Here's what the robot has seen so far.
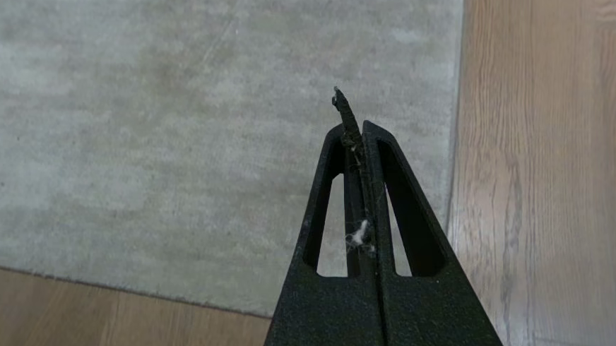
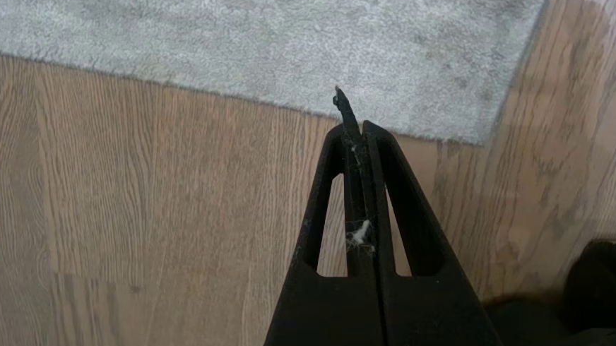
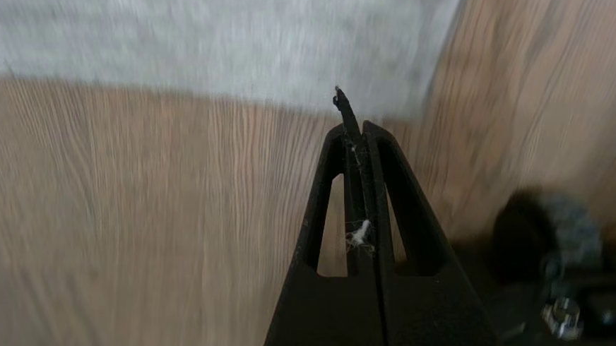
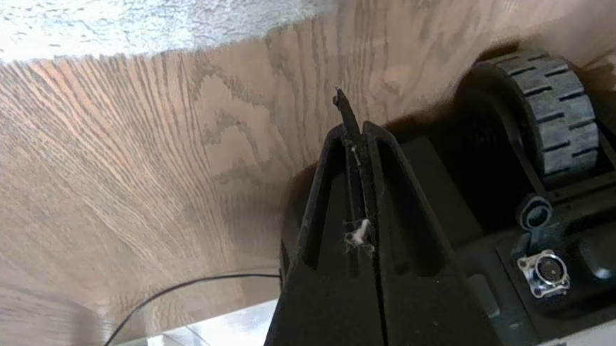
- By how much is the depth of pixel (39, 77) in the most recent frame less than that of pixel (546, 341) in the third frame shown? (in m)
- 0.081 m
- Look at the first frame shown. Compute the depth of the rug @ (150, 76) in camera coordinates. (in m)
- around 0.848 m
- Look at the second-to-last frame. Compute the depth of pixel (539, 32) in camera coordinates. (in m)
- around 0.476 m
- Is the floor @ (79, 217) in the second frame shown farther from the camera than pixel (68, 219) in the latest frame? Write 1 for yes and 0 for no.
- 1
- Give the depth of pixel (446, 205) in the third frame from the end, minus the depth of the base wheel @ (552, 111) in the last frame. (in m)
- 0.175 m
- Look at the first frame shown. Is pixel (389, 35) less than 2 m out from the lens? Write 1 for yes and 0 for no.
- 1
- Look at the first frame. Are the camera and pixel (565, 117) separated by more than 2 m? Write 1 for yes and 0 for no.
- 0
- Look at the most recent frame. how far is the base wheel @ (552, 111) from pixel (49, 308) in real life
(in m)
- around 0.752 m
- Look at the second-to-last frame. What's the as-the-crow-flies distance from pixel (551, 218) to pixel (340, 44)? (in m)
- around 0.310 m
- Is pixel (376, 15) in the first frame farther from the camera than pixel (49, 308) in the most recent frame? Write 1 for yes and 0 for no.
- 1
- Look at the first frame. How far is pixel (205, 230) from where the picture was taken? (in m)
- around 0.745 m
